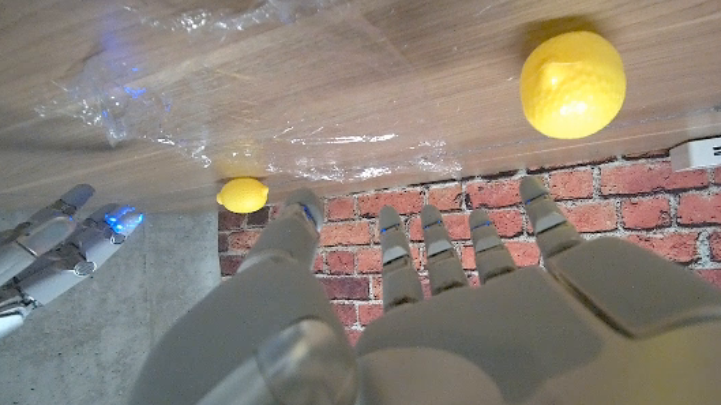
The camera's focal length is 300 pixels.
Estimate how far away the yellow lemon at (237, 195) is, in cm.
49.6
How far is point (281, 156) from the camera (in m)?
0.413
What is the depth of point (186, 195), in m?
0.672
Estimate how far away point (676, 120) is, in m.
0.412
